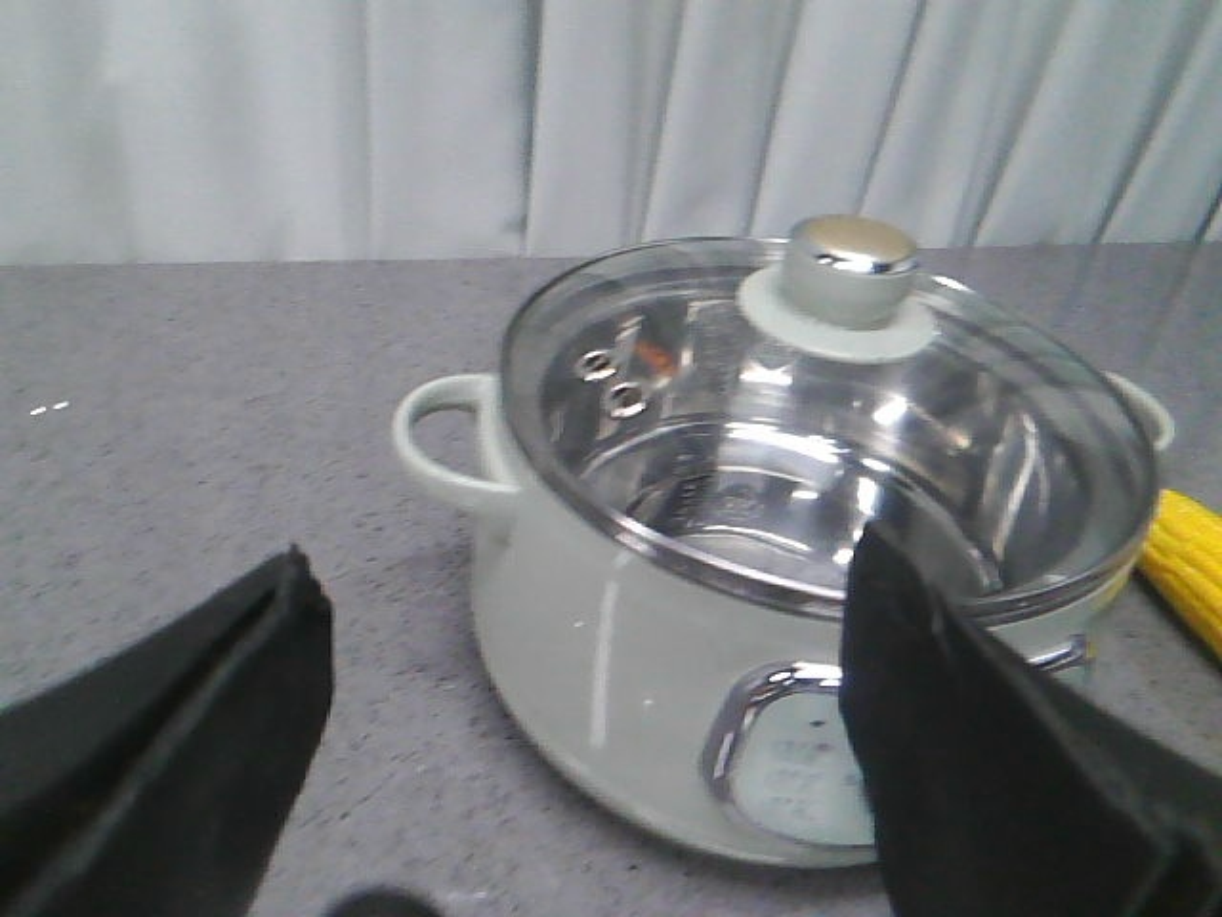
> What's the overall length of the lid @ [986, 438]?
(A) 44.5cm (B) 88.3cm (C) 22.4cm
C
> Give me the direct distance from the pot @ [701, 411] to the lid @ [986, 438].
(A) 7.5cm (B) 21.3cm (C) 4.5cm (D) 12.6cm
D
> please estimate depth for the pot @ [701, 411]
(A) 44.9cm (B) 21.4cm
A
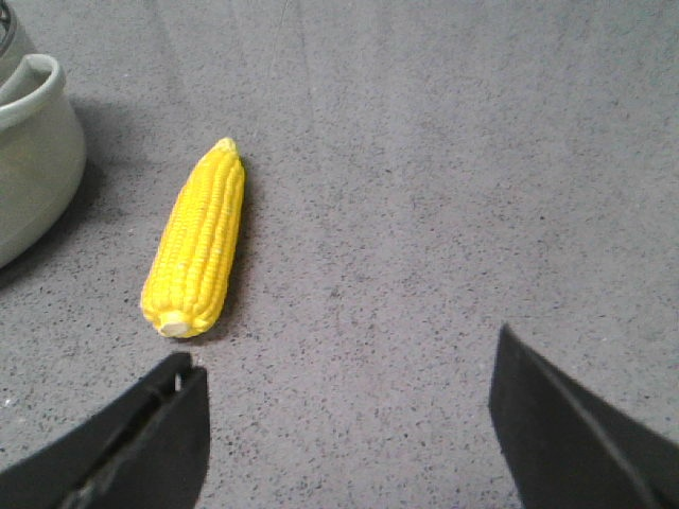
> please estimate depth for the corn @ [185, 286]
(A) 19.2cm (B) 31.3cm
B
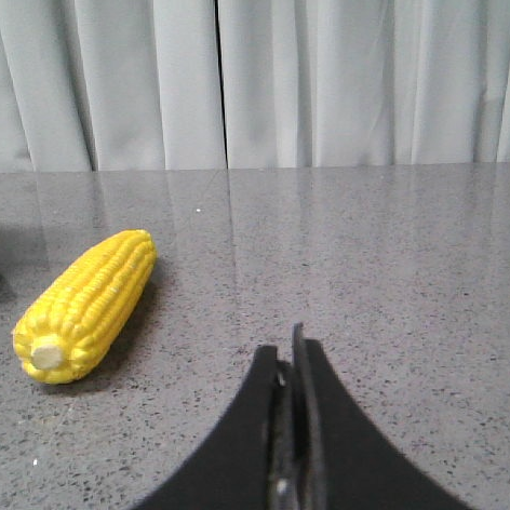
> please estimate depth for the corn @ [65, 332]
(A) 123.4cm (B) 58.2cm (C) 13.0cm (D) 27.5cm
D
